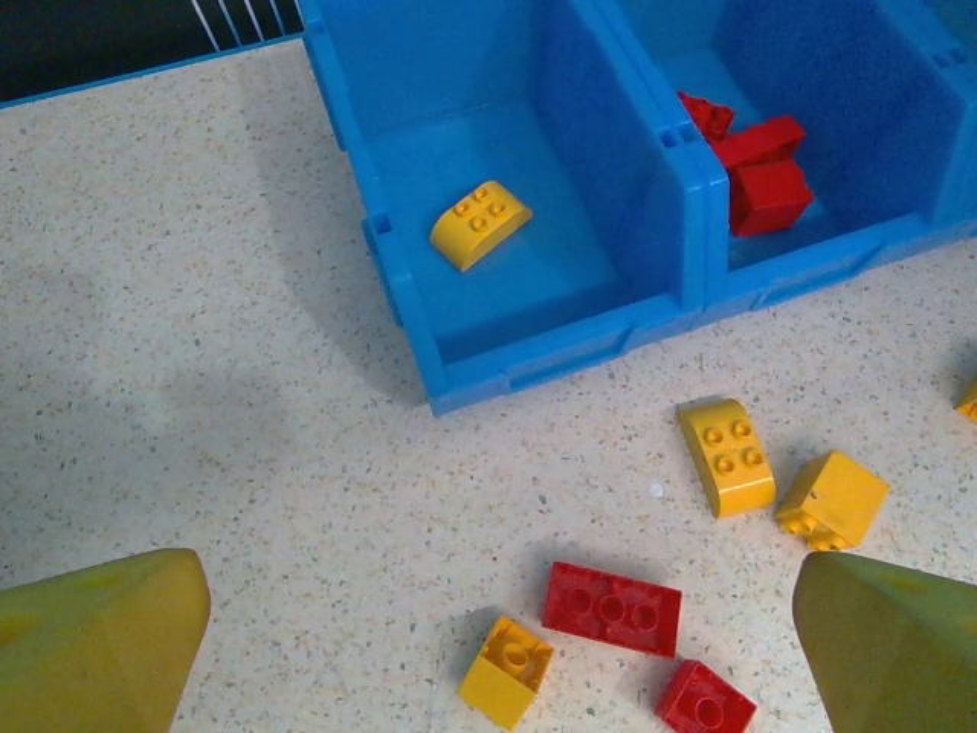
compared to the yellow brick near (724, 443), the small yellow lego near (486, 217) is more to the left in this shot.
Along the image's vertical axis, the small yellow lego near (486, 217) is displaced from the yellow brick near (724, 443) in this direction: up.
In camera directions, the red lego near (591, 603) must be moved to the small yellow lego near (486, 217) by 5 cm to the left, 21 cm up and 9 cm forward.
